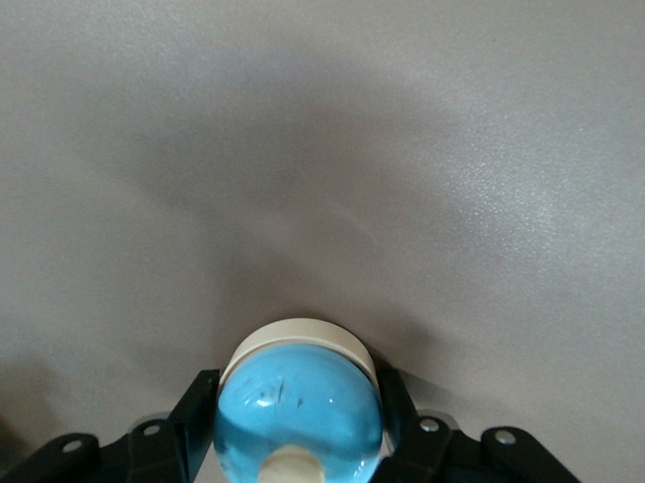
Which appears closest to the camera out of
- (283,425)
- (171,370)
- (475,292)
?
(283,425)

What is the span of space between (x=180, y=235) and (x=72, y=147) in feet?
0.17

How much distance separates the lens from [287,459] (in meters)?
0.11

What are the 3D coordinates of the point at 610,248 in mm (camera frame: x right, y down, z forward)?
(96, 2, 129)

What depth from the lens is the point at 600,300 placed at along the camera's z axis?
0.13 metres

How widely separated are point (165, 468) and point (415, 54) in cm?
13.5

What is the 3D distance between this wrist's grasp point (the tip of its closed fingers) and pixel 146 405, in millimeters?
66

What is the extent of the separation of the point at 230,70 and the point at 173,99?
23 mm

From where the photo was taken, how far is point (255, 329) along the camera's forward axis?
15.2 cm

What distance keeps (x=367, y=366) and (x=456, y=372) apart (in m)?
0.04

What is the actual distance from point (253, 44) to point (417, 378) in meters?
0.13

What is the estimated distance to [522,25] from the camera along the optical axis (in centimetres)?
11.9

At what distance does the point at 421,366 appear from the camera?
0.482 feet

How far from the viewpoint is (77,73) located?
0.455 feet

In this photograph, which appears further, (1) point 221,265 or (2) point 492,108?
(1) point 221,265

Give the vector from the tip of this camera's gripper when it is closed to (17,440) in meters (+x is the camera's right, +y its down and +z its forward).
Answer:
(-0.131, 0.031, 0.015)

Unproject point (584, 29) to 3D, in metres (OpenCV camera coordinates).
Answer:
(0.078, -0.065, 0.117)

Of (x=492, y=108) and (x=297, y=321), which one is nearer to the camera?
(x=492, y=108)

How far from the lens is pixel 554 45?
0.390ft

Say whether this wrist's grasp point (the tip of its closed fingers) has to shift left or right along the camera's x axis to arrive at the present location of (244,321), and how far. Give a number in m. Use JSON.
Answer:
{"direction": "left", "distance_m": 0.020}

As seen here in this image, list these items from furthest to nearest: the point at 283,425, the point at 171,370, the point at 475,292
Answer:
1. the point at 171,370
2. the point at 475,292
3. the point at 283,425

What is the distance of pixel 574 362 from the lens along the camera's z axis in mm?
139

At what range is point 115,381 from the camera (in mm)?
165

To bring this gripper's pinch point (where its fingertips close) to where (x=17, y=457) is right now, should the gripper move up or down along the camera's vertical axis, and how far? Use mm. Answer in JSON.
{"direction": "down", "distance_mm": 40}

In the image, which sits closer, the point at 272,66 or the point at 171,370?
the point at 272,66

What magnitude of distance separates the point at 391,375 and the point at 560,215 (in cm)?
8.1

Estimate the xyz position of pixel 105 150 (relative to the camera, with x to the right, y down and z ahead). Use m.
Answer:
(-0.081, -0.034, 0.144)
